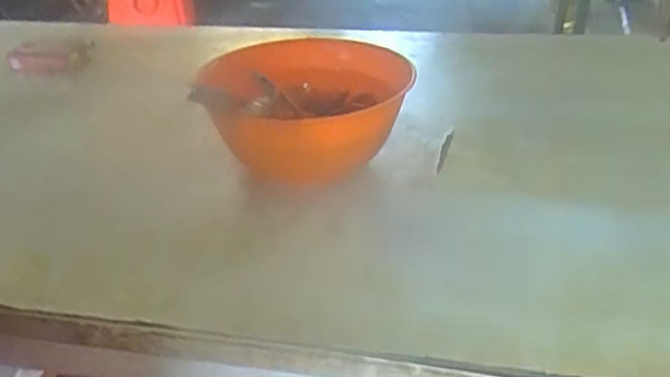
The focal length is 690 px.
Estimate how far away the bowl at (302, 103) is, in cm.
59.3
